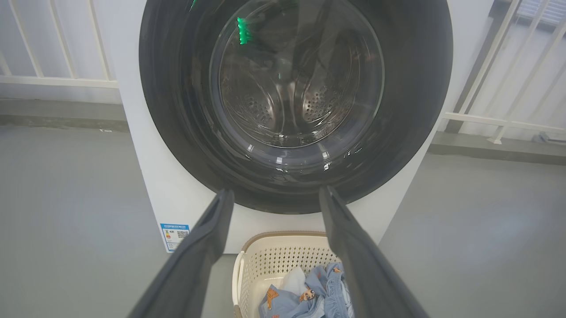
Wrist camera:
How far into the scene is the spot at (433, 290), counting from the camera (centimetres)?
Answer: Depth: 55.2cm.
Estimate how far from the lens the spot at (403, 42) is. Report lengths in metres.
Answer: That's 0.306m.
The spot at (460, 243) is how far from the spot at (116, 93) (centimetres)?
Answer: About 167.1cm.
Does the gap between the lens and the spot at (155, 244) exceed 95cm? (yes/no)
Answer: No.
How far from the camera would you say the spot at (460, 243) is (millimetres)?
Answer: Approximately 694mm.
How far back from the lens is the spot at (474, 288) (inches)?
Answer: Roughly 22.0in from the viewpoint.
